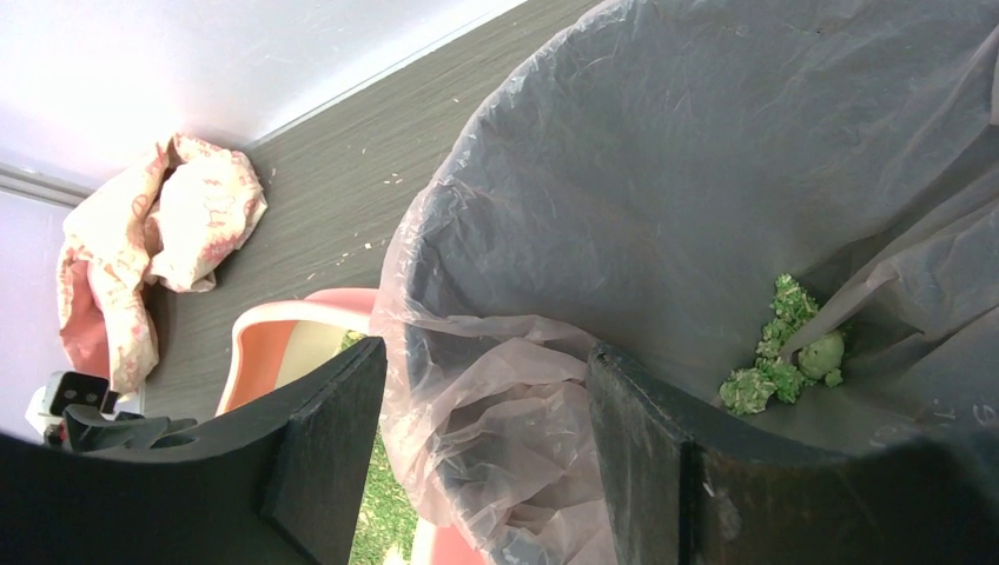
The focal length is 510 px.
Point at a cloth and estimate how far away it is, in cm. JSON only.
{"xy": [174, 212], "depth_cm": 63.8}
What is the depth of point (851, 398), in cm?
28.7
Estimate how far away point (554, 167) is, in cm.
22.1
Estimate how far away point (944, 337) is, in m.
0.204
